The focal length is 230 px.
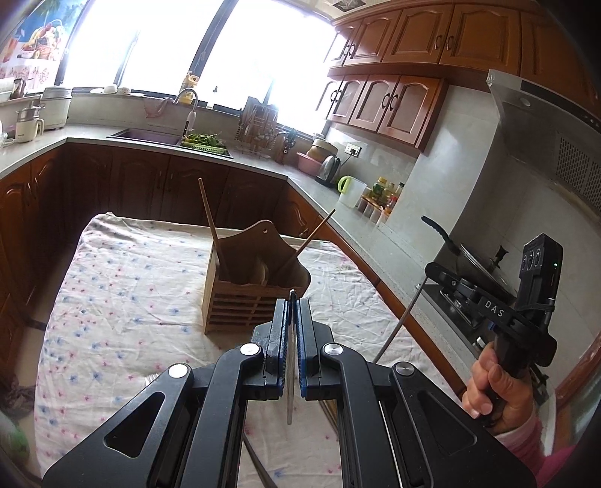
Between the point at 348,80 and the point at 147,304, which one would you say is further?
the point at 348,80

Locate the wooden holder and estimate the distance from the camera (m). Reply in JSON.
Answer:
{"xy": [255, 289], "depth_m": 0.327}

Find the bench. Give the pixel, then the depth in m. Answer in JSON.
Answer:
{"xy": [124, 300], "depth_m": 0.320}

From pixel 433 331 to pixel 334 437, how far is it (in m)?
0.42

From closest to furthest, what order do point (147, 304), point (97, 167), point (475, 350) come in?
point (147, 304) → point (475, 350) → point (97, 167)

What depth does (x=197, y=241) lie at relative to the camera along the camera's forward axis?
559mm

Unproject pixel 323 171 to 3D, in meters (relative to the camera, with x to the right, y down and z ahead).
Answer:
(0.249, -0.541, 1.599)

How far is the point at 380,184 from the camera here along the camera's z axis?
138.1 centimetres

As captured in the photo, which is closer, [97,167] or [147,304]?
[147,304]

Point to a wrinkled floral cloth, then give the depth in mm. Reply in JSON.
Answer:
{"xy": [113, 278], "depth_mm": 344}

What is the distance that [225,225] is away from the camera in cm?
147.8

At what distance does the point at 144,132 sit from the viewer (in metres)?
1.30

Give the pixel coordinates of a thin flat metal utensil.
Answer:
(289,379)

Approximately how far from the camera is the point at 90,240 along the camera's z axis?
38.0cm

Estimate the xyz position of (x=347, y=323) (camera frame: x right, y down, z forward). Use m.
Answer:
(0.136, 0.180, 0.507)

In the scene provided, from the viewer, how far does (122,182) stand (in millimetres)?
1055

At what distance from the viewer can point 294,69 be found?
164.4cm

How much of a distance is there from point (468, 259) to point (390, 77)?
1149 mm

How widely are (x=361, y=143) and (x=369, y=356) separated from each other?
1.67 meters

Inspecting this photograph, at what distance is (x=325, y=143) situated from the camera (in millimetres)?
1677

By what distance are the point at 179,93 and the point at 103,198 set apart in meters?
0.86
